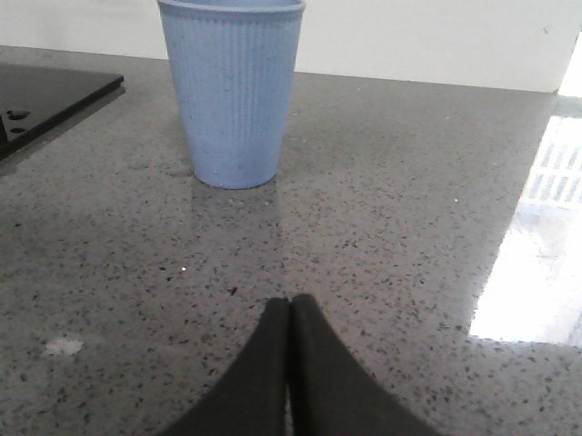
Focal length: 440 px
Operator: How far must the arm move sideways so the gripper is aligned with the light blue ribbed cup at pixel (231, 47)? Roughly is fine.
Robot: From here, 0.03 metres to the left.
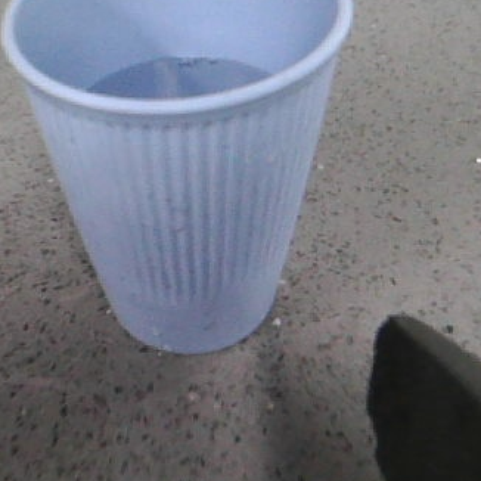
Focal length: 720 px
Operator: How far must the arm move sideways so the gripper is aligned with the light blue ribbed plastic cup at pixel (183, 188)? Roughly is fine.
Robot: From here, 0.01 metres to the right.
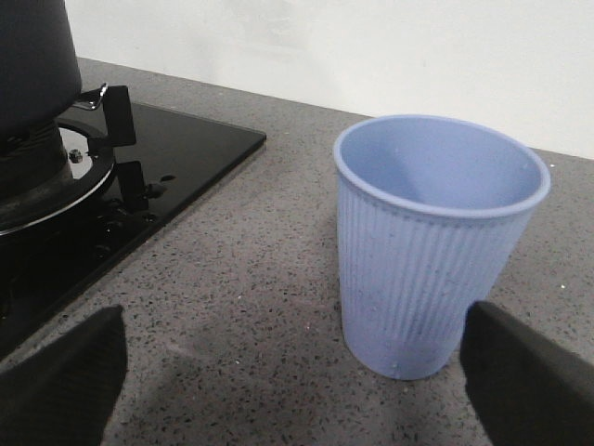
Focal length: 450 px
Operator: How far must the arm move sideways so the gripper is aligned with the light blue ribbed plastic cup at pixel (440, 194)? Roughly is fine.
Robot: From here, 0.07 metres to the right.
